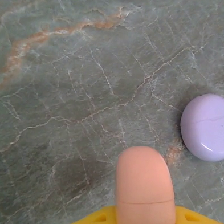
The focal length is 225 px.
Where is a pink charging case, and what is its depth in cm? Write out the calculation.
Pixel: (144, 182)
Endpoints: (116, 212), (174, 207)
Apparent size = √((174 - 116)² + (212 - 207)²) = 58 px
Physical size ≈ 1.9 cm
Distance = focal length · physical size / apparent size = 225 · 1.9 / 58 = 7.4 cm
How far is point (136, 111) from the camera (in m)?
0.15
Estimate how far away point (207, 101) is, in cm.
15.7
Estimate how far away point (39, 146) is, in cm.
12.0
